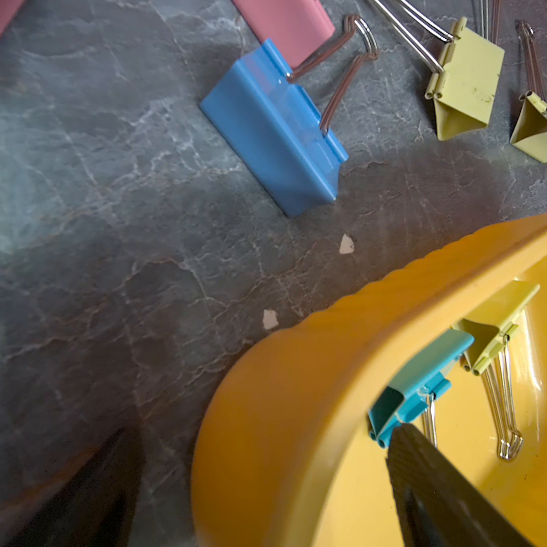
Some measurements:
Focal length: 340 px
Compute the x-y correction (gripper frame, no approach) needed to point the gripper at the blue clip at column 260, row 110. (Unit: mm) 2 millimeters to the left, then 77 millimeters up.
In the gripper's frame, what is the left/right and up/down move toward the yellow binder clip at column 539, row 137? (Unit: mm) 189 millimeters to the right, then 47 millimeters up.
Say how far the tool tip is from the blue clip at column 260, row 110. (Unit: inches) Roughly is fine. 4 inches.
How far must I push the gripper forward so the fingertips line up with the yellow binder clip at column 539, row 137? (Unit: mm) 179 millimeters.
